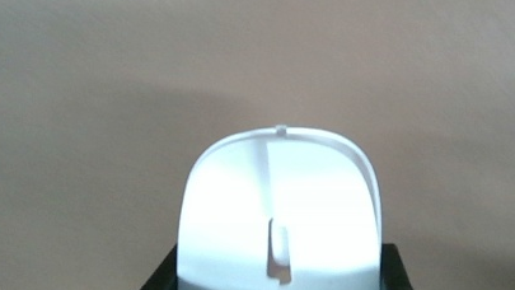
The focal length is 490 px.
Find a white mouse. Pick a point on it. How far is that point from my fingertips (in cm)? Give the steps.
Where the fingertips would meet: at (284, 284), depth ≈ 16.4 cm
White mouse: at (281, 220), depth ≈ 12.8 cm
Forward = object depth - fingertip depth = 12.8 - 16.4 = -3.6 cm
Right of the fingertips ≈ 0.2 cm
Down from the fingertips ≈ -3.1 cm
Total distance = √(forward² + right² + down²) = √((-3.6)² + 0.2² + (-3.1)²) = 4.8 cm
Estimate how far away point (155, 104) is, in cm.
23.4
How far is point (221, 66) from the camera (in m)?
0.23
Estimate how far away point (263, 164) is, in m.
0.13
